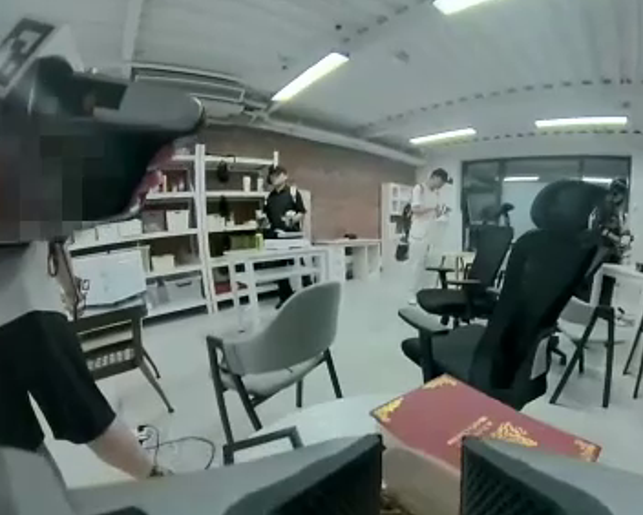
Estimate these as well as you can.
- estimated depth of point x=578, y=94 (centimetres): 213.8
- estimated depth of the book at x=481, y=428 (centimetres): 27.0
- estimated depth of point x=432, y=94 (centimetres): 343.3
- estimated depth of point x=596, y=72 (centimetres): 175.2
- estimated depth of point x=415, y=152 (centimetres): 565.2
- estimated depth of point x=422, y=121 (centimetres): 407.4
